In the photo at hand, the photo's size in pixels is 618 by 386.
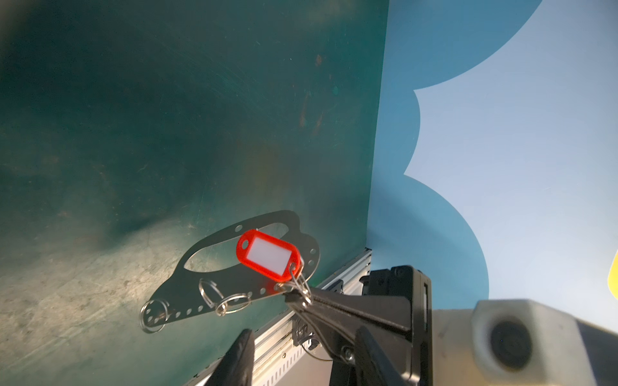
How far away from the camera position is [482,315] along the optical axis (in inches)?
4.16

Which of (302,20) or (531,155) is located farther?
(531,155)

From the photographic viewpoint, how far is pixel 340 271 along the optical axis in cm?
58.0

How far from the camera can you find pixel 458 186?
0.560 m

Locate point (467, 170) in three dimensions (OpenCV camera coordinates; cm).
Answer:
(41.1, -10.2, 54.4)

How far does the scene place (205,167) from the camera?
24.9cm

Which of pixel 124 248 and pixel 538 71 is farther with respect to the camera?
pixel 538 71

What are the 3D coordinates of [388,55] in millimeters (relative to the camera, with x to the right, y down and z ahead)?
(232, -407, 592)

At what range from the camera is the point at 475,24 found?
0.489 m

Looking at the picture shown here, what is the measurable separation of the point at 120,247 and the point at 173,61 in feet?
0.559

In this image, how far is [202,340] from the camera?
0.285 metres

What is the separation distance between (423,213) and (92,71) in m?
0.685

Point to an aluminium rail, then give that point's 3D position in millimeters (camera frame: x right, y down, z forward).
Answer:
(353, 266), at (145, 142, 631)

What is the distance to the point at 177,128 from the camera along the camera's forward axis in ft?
0.719

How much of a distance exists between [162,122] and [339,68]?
0.348m

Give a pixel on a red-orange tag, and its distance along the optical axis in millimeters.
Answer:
(267, 255), 131 millimeters

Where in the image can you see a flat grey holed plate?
(230, 290)

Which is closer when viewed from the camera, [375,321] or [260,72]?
[375,321]

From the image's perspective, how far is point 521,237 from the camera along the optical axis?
0.507m

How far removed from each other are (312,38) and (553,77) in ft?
1.625
